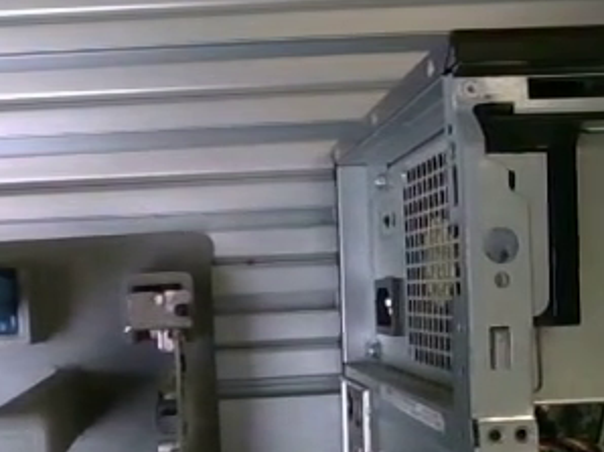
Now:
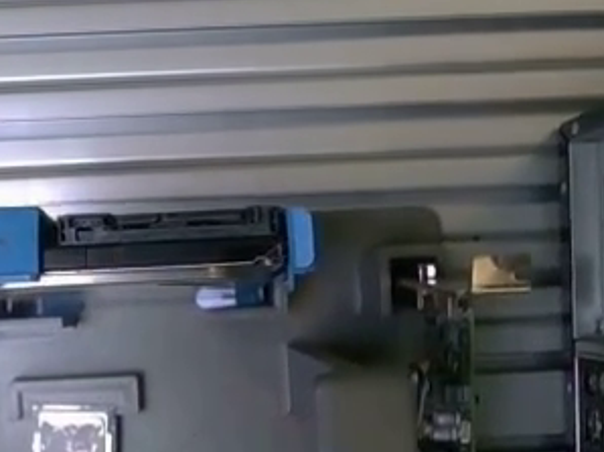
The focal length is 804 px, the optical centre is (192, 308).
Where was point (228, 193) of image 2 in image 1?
[0, 219]
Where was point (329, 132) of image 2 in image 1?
[100, 158]
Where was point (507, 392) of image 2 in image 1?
[282, 416]
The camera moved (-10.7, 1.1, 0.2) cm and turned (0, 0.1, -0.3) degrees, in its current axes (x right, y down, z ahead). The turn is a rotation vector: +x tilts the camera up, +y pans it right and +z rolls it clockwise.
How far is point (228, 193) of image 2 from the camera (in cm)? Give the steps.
Same point in image 1: (0, 219)
Lens distortion: small
Corrected for the turn = (0, 219) rotated by (0, -0.1, 0.3) degrees = (-1, 218)
Shift in x = -1 - 228 = -229 px
Pixels from centre = -1 - 192 = -193 px
Depth = (focal length × move right - pixels from centre × move ahead) / shift = (804 × (-10.7) - (-193) × 0.2) / (-229) = (-8602.8 - (-38.6)) / (-229) = -8564.2 / (-229) = 37.4 cm
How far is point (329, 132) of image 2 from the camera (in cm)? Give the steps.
Same point in image 1: (100, 158)
Lens distortion: small
Corrected for the turn = (100, 158) rotated by (0, -0.1, 0.3) degrees = (99, 157)
Shift in x = 99 - 329 = -230 px
Pixels from centre = 99 - 192 = -93 px
Depth = (focal length × move right - pixels from centre × move ahead) / shift = (804 × (-10.7) - (-93) × 0.2) / (-230) = (-8602.8 - (-18.6)) / (-230) = -8584.2 / (-230) = 37.3 cm
